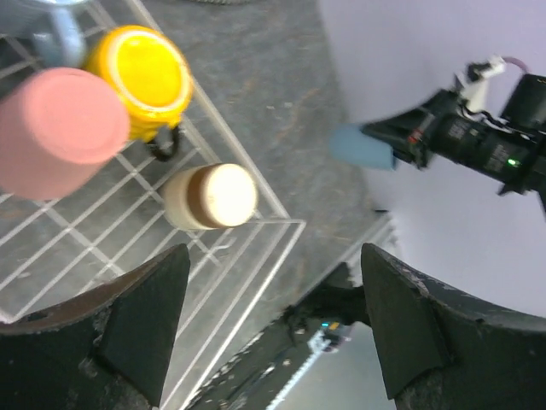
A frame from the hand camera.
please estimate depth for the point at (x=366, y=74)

72.0 cm

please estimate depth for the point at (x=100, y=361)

7.3 cm

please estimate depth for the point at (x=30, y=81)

19.0 cm

